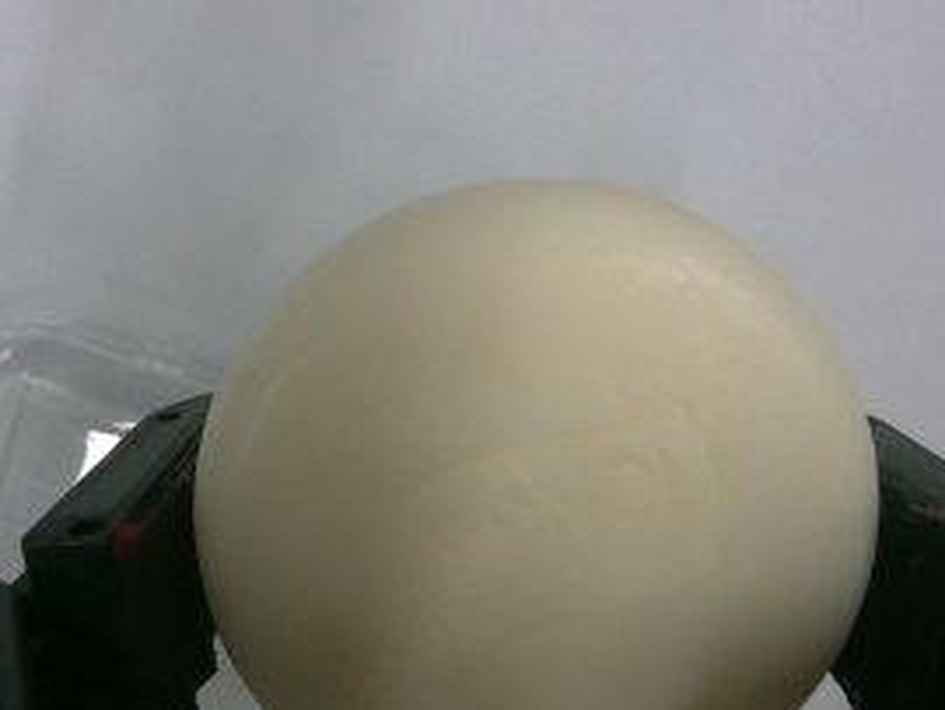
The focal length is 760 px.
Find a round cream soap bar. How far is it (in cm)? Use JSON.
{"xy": [540, 477], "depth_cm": 6.8}
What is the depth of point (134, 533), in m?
0.071
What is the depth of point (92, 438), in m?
0.169
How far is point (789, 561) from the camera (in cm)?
7.1
